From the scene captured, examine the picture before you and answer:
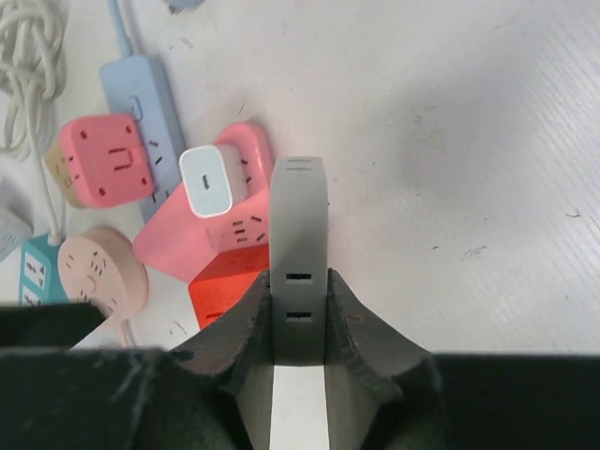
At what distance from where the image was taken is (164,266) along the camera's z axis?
0.330 metres

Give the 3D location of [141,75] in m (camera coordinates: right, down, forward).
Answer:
(-0.123, -0.116, 0.311)

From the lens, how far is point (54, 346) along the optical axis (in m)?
0.258

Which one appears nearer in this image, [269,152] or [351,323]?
[351,323]

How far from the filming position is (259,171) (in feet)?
0.939

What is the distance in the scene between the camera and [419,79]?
252mm

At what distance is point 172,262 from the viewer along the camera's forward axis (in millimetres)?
326

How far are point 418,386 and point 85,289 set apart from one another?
0.452 metres

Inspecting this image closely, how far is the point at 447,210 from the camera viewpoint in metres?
0.268

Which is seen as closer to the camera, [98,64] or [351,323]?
[351,323]

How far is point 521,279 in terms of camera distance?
262 mm

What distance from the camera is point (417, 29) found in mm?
244

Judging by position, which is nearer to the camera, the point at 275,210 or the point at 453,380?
the point at 453,380

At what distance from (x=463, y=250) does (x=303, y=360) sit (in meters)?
0.184

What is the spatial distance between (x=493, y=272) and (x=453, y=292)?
0.099 feet

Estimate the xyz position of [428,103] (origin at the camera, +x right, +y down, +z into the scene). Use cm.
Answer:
(8.0, -7.7, 25.4)

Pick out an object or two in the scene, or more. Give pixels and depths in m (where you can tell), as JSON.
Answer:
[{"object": "plug", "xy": [298, 234], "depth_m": 0.113}, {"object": "white cable coil", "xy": [13, 66]}, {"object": "pink cube", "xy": [104, 159], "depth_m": 0.290}, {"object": "round beige socket", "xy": [97, 272], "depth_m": 0.401}, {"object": "blue power strip", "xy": [144, 94], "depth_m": 0.313}]

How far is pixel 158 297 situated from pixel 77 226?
12.5 cm
